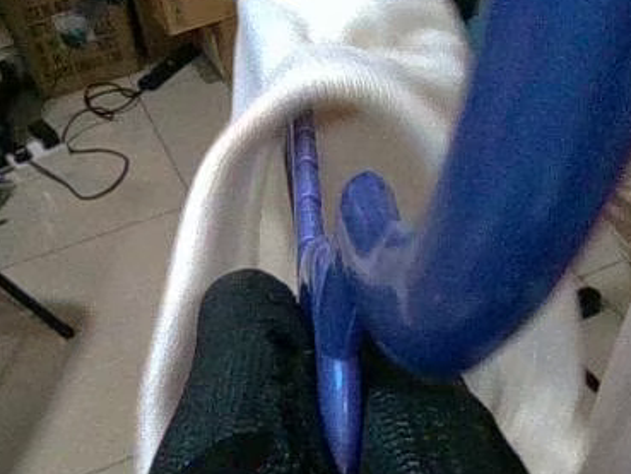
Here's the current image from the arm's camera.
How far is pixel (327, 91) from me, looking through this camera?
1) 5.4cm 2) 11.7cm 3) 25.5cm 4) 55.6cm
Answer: 2) 11.7cm
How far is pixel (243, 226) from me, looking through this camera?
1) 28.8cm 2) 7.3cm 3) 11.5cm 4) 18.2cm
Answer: 3) 11.5cm
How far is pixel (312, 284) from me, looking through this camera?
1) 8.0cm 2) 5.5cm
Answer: 1) 8.0cm
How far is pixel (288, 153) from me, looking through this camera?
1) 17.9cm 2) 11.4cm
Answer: 2) 11.4cm
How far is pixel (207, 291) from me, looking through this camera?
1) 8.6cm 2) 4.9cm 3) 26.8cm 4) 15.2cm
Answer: 1) 8.6cm
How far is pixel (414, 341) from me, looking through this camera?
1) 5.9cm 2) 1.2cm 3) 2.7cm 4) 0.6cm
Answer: 1) 5.9cm
